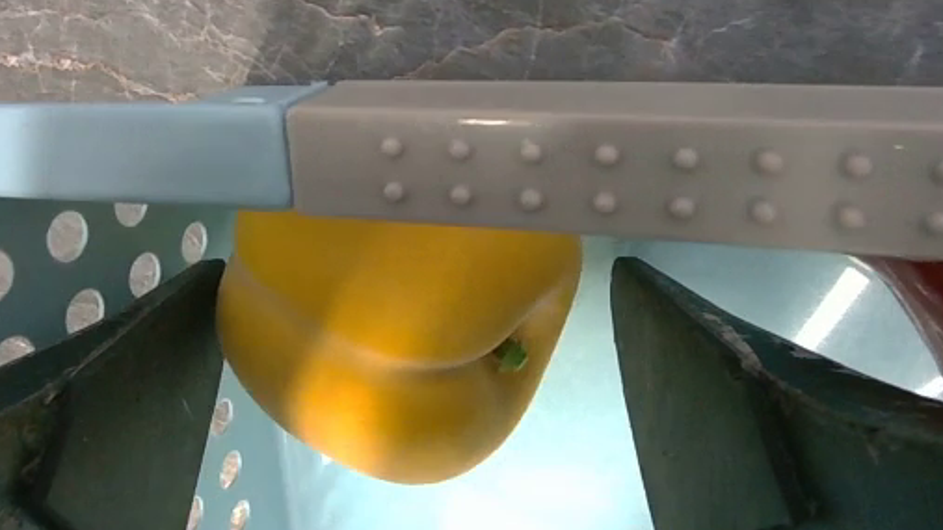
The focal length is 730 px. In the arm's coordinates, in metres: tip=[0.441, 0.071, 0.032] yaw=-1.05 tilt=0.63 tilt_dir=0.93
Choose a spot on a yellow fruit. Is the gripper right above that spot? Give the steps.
Yellow fruit: pixel (382, 359)
Where the gripper would land: (416, 274)
Offset right in the picture ≈ 0.008 m, after correcting for the viewing angle (in raw pixels, the point is left of the landing spot)
Offset up in the picture ≈ 0.007 m, after correcting for the viewing angle (in raw pixels, the point is below the landing spot)
Picture right, in the arm's axes = (cos(yaw), sin(yaw)) = (cos(-1.05), sin(-1.05)) = (0.498, -0.867)
Picture up, in the arm's axes = (-sin(yaw), cos(yaw)) = (0.867, 0.498)
Move = offset right · picture right + offset up · picture up = 0.008 · (0.498, -0.867) + 0.007 · (0.867, 0.498) = (0.010, -0.003) m
New position = tip + move = (0.441, 0.071) + (0.010, -0.003) = (0.451, 0.068) m
Distance to move = √(0.010² + (-0.003)²) = 0.010 m
Lined up (within 0.02 m)? 0.010 < 0.02, so yes
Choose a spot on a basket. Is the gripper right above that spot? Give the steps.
Basket: pixel (66, 151)
Where the gripper would land: (416, 274)
Offset right in the picture ≈ -0.016 m
Offset up in the picture ≈ 0.044 m
Picture right, in the arm's axes = (cos(yaw), sin(yaw)) = (cos(-1.05), sin(-1.05)) = (0.498, -0.867)
Picture up, in the arm's axes = (-sin(yaw), cos(yaw)) = (0.867, 0.498)
Move = offset right · picture right + offset up · picture up = -0.016 · (0.498, -0.867) + 0.044 · (0.867, 0.498) = (0.030, 0.036) m
New position = tip + move = (0.441, 0.071) + (0.030, 0.036) = (0.471, 0.107) m
Distance to move = √(0.030² + 0.036²) = 0.047 m
Lined up (within 0.02 m)? 0.047 ≥ 0.02, so no
